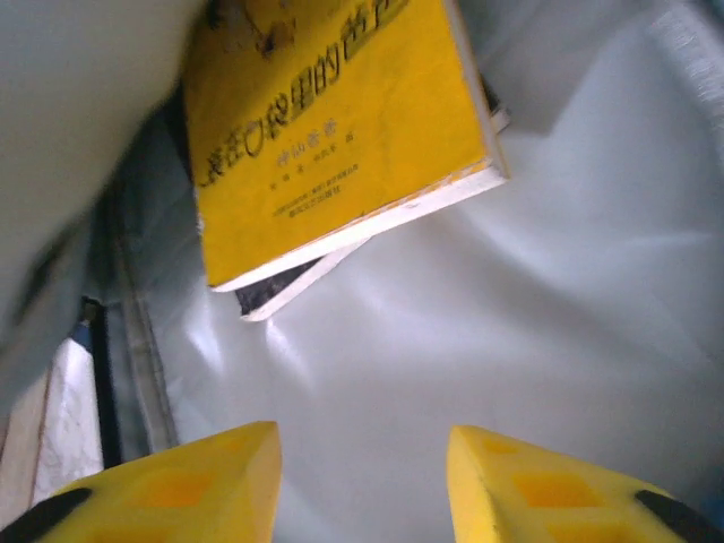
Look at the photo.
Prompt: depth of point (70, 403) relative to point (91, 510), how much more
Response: approx. 0.305 metres

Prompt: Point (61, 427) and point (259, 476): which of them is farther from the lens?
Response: point (61, 427)

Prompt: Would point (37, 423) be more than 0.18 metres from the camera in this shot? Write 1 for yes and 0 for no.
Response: 1

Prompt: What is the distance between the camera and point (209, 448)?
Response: approx. 0.077 metres

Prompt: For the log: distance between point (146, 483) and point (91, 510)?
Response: approx. 0.009 metres

